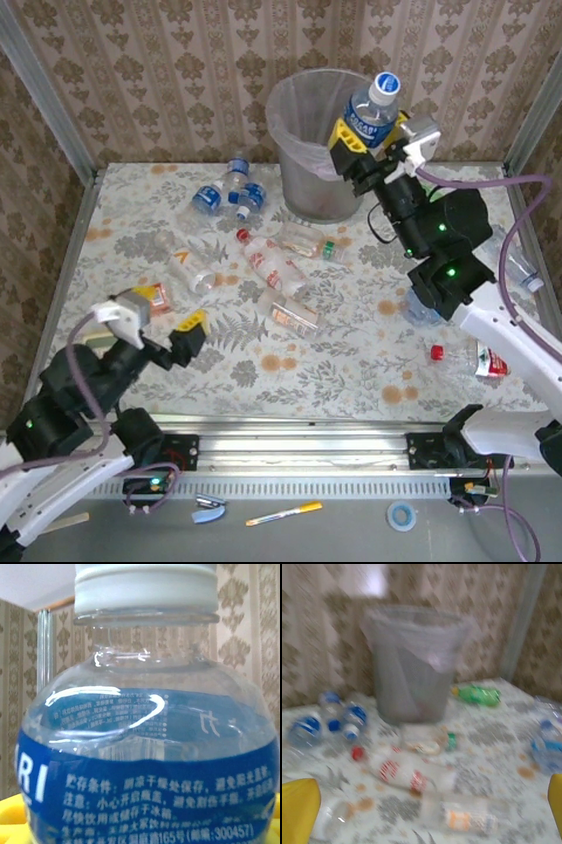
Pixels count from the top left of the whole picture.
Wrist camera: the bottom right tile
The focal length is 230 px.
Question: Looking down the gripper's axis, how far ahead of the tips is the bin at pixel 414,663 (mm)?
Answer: 436 millimeters.

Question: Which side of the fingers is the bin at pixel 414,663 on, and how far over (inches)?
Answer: Left: 1.3 inches.

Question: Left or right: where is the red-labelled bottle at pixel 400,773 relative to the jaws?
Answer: Left.

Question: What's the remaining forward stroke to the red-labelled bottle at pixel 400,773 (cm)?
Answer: 27.4 centimeters.

